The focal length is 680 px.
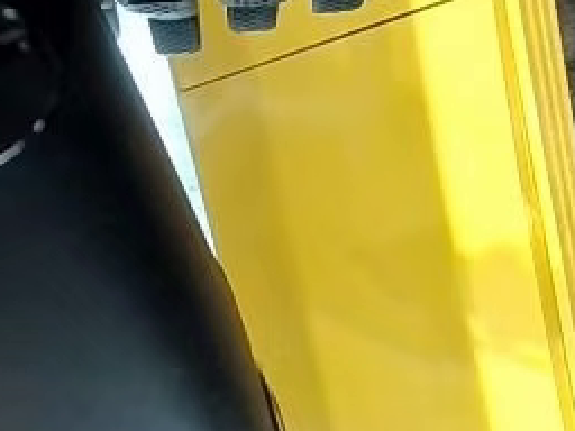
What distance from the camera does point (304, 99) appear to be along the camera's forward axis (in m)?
0.681

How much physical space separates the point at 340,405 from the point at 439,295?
218 mm

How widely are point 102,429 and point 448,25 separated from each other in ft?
1.706

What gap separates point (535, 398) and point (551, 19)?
0.298 m

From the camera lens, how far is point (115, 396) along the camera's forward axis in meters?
0.074

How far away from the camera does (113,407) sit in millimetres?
75

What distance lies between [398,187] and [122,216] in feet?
1.877

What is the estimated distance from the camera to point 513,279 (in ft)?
1.874

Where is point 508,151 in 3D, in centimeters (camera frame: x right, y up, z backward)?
(16.2, 4.9, -54.0)

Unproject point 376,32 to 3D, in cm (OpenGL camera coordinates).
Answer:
(7.2, 15.7, -59.5)

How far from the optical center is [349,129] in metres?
0.648

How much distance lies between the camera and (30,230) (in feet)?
0.198

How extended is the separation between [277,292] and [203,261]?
0.728 m

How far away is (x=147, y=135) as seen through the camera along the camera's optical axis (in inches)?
2.77

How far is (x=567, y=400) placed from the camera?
0.574 metres

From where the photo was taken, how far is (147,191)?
69mm

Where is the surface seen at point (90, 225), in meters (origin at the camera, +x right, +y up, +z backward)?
(-0.019, -0.001, -0.064)
